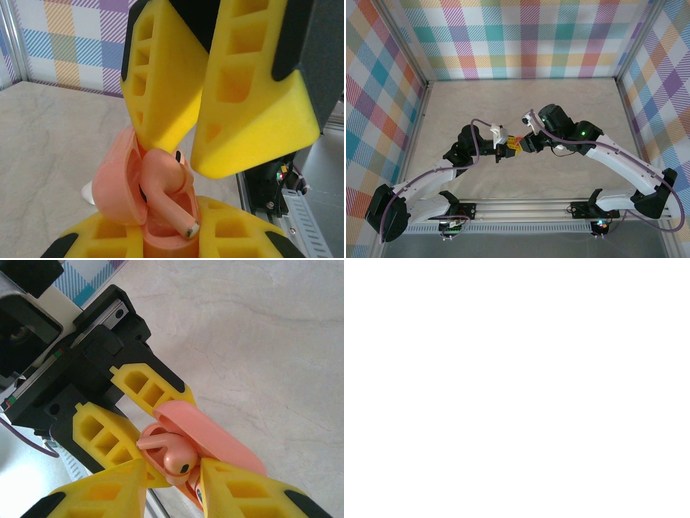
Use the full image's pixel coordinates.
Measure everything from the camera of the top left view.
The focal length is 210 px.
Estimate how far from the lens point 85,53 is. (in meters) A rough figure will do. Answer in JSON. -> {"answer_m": 0.70}
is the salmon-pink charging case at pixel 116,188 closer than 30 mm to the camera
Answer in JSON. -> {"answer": false}
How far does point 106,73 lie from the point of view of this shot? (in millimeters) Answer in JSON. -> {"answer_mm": 732}
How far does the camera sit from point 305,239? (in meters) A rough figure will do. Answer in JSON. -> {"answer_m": 0.35}
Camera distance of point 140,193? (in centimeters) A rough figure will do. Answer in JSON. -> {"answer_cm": 7}
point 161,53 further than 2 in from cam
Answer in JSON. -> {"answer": true}
